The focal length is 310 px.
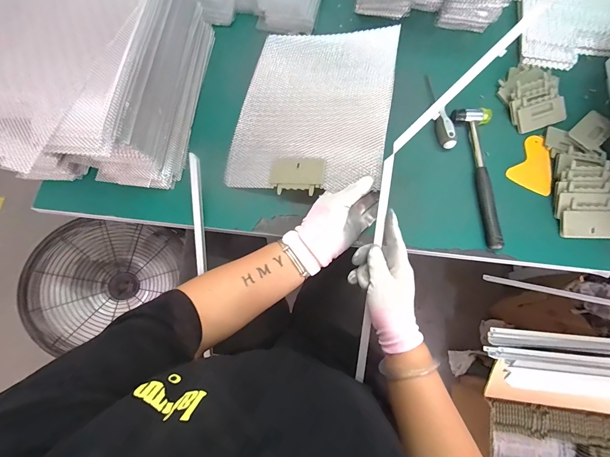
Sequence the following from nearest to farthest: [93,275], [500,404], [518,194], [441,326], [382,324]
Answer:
[382,324] → [518,194] → [500,404] → [93,275] → [441,326]

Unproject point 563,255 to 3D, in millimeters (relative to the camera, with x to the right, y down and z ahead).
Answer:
(391, 41, 463)

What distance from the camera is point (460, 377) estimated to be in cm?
106.7

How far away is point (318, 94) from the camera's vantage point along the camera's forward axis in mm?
514

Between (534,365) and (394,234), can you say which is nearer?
(394,234)

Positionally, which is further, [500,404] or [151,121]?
[500,404]

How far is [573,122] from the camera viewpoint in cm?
52.1

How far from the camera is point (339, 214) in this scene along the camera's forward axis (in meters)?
0.41

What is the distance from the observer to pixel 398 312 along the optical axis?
1.278 feet

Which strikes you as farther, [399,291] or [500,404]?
[500,404]

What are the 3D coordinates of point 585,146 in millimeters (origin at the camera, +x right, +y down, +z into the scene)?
(456, -133, 497)

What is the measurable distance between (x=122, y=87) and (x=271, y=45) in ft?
1.04

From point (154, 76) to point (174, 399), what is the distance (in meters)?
0.41

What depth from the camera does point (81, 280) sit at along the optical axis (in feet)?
2.81

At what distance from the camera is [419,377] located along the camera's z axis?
37.5 cm

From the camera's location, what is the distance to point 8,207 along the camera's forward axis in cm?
132.6

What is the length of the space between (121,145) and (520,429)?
1075 mm

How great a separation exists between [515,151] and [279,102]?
16.01 inches

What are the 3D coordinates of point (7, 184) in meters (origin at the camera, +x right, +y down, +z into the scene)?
(-1.241, -0.185, 1.279)

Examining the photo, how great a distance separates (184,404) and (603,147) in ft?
2.26

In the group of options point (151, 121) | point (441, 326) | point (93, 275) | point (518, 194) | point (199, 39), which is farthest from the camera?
point (441, 326)

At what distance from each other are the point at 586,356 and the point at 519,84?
0.53 m

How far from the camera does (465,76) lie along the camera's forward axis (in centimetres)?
39.7
